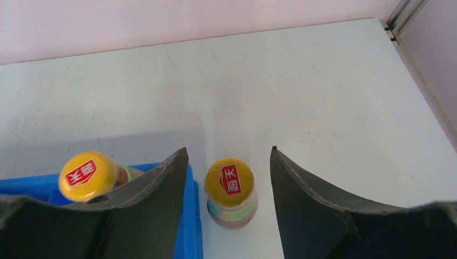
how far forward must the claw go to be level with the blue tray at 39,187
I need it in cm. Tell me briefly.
3.4 centimetres ahead.
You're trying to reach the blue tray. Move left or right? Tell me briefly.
From what I can see, left.
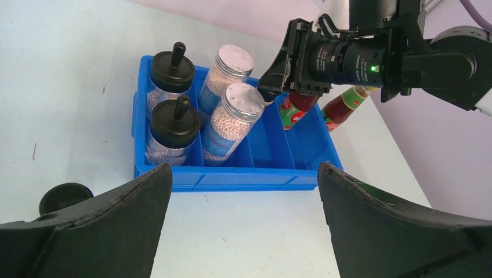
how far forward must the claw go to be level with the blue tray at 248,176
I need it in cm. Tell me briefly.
11.6 centimetres ahead.
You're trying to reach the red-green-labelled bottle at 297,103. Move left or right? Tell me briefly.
From what I can see, right.
